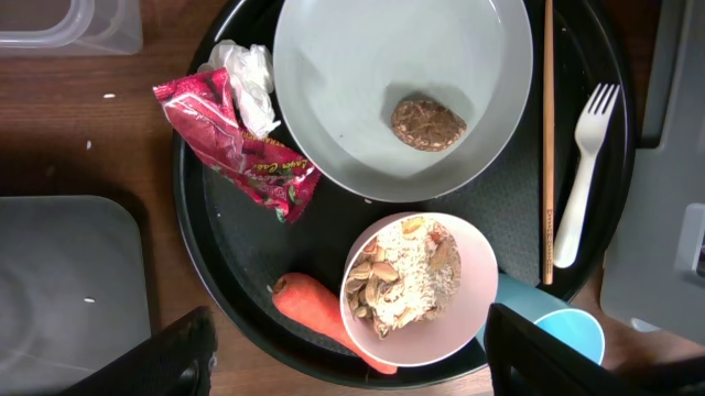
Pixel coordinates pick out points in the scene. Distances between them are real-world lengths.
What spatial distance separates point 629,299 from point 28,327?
18.94 inches

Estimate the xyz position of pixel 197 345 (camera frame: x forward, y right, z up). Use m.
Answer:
(0.084, -0.037, -0.035)

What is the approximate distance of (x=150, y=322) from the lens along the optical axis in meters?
0.270

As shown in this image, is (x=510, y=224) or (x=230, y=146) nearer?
(x=230, y=146)

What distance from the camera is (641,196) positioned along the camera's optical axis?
0.300 meters

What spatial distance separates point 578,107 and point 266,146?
0.259m

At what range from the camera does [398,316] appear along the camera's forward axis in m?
0.273

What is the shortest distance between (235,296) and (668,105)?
1.203ft

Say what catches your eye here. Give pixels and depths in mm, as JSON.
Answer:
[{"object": "white fork", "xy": [583, 177], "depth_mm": 306}, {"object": "red wrapper", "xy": [237, 144], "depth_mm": 237}, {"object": "pale plate", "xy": [364, 77], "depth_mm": 258}, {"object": "white tissue wad", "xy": [248, 77], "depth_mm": 217}, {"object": "carrot", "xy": [314, 308], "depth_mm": 257}, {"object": "brown scrap", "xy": [429, 122], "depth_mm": 249}]

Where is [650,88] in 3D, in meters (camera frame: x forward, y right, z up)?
(0.295, 0.247, 0.091)

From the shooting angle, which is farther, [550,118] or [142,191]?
[550,118]

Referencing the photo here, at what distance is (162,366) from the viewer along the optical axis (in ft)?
0.228

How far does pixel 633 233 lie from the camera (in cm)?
30.7

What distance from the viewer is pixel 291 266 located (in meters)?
0.281

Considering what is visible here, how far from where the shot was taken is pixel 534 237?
1.049ft

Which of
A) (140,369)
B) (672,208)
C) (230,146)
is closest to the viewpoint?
(140,369)

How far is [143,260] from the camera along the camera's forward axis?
0.259 meters

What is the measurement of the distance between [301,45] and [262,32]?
1.04 inches
